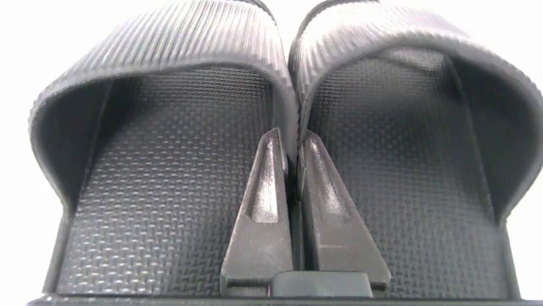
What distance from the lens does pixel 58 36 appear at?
12.34 inches

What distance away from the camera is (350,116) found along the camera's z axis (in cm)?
13.6

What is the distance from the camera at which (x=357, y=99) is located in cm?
13.7

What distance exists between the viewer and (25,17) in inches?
11.68

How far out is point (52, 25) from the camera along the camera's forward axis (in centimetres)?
30.0

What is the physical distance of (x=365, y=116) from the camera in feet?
0.444

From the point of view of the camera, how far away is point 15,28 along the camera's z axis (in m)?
0.311

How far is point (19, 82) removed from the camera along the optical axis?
395mm
